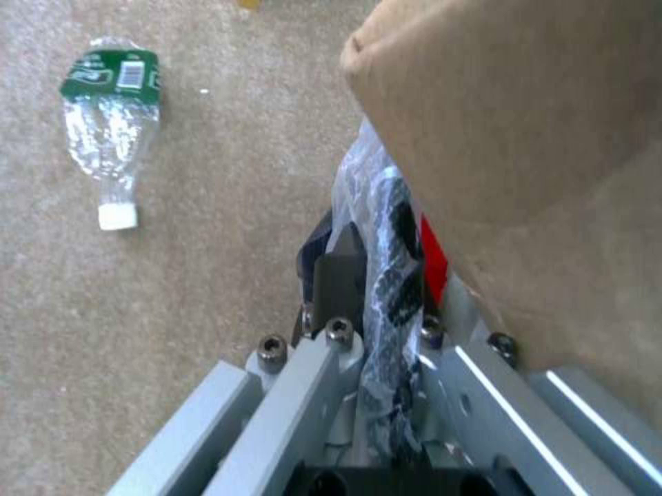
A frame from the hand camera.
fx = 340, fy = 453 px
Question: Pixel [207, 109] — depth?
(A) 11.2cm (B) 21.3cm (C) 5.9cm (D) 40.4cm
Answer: D

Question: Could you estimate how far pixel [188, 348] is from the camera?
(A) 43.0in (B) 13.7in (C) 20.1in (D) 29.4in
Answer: B

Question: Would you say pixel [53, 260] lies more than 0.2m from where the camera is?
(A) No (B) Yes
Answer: B

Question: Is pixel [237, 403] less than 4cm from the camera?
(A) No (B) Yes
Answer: A

